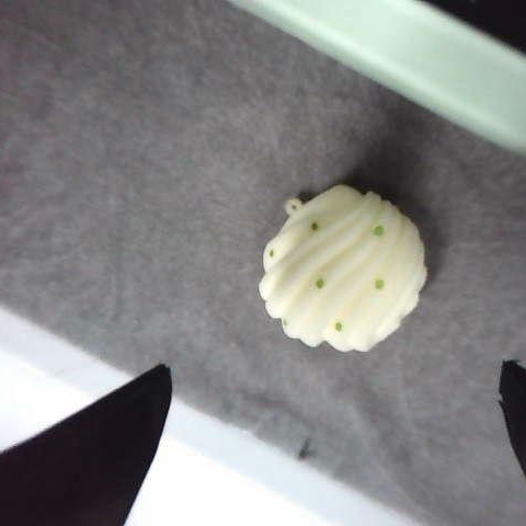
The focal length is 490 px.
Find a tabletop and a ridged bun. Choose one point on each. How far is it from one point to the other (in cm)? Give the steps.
Tabletop: at (109, 164), depth ~ 18.5 cm
Ridged bun: at (345, 266), depth ~ 15.5 cm
Difference across the image ~ 9.6 cm
Depth difference = 18.5 - 15.5 = 3.0 cm
Total distance = sqrt(difference across the image**2 + depth difference**2) = sqrt(9.6**2 + 3.0**2) = 10.1 cm
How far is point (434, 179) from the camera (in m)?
0.175
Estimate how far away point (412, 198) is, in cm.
17.7
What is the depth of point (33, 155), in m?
0.188
